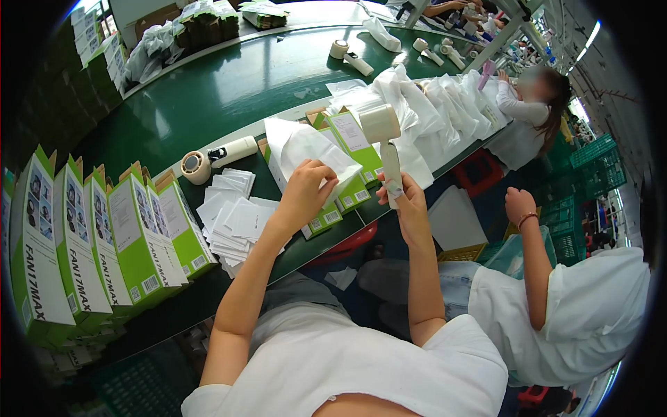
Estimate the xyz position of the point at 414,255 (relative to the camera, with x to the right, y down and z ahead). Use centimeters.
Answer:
(14.0, 6.9, 34.0)

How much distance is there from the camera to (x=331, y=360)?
0.20 meters

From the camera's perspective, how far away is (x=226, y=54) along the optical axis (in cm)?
55.9

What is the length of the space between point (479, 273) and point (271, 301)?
1.780ft

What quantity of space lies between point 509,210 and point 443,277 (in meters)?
0.27

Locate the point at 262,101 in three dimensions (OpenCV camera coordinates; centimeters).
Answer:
(-17.5, -28.7, 47.0)

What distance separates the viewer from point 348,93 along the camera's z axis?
1.734 ft

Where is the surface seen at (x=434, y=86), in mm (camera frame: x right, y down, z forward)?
(310, -387, 511)

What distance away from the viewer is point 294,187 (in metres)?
0.31

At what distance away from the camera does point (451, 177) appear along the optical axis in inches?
53.78

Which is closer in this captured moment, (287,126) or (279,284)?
(287,126)

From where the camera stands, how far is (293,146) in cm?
39.3

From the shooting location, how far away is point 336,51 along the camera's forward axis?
0.55m

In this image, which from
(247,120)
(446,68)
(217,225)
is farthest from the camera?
(446,68)

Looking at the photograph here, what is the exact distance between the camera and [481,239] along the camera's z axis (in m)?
1.31

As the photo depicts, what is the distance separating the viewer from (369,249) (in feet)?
3.80

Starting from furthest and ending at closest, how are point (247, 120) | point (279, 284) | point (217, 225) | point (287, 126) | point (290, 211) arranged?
1. point (279, 284)
2. point (247, 120)
3. point (287, 126)
4. point (217, 225)
5. point (290, 211)

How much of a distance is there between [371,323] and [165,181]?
111.5cm

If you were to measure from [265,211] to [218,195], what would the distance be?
101 millimetres

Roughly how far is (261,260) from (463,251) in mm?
1212

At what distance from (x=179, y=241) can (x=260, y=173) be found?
0.22m

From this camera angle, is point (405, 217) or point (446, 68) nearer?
point (405, 217)
